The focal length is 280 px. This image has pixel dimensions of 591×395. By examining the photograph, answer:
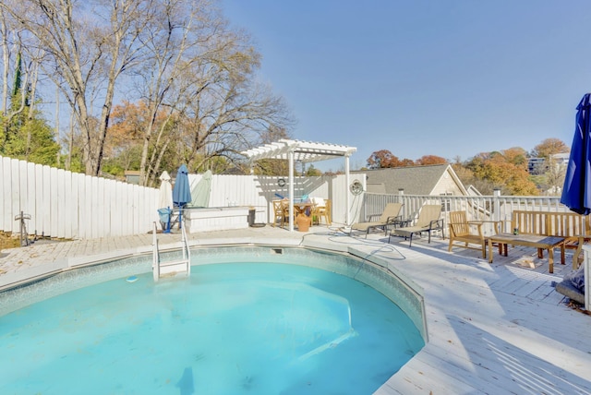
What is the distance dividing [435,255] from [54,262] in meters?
6.74

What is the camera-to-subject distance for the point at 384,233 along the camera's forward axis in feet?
25.2

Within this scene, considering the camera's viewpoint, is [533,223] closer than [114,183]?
Yes

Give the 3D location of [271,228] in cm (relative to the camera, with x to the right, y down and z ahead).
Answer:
(-80, 101, 900)

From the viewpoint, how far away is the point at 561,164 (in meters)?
27.0

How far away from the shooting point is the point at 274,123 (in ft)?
50.4

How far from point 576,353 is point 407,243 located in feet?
13.9

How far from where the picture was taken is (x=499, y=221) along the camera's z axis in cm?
553

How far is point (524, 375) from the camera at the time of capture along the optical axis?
1.83 metres

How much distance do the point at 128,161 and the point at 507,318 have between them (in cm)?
2515

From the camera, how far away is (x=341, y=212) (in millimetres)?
9906

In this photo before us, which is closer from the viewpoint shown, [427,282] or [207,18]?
[427,282]

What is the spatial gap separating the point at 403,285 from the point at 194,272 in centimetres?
412

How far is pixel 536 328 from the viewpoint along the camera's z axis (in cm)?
245

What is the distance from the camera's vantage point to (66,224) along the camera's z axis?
6859mm

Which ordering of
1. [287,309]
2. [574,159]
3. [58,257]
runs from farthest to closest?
[58,257]
[287,309]
[574,159]

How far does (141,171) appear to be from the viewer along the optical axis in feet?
37.8

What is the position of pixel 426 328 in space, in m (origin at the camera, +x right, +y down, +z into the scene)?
(1.23, 1.23, 2.61)

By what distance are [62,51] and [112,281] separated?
856 centimetres

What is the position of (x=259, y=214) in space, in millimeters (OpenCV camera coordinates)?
(-1328, 638, 10320)

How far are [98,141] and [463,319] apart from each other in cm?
1139

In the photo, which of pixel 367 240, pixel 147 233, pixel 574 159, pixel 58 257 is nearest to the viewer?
pixel 574 159

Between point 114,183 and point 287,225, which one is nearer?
point 114,183
